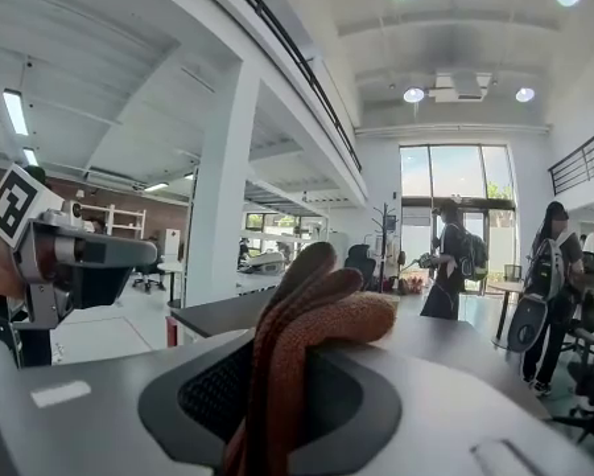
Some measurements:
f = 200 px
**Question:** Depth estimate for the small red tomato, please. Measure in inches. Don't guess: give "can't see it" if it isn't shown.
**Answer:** can't see it

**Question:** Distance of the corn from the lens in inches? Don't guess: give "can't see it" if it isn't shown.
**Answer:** can't see it

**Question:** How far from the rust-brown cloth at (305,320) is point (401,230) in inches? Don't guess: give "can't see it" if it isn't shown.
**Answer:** about 253.8 inches

